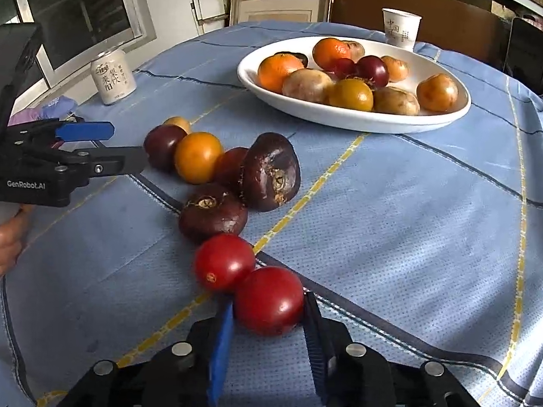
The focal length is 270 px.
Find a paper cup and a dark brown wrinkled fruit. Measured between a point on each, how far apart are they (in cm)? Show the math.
Paper cup: at (401, 28), depth ≈ 31.7 cm
Dark brown wrinkled fruit: at (213, 212), depth ≈ 14.9 cm
Offset in the image plane ≈ 43.3 cm
Depth offset = 31.7 − 14.9 = 16.8 cm
Distance = √(offset in the image plane² + depth offset²) = √(43.3² + 16.8²) = 46.4 cm
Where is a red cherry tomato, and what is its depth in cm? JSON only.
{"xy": [269, 300], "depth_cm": 10.8}
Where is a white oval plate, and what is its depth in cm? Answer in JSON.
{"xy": [355, 122], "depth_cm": 17.9}
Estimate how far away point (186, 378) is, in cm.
6.9
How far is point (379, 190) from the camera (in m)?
0.171
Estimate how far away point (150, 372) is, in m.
0.065
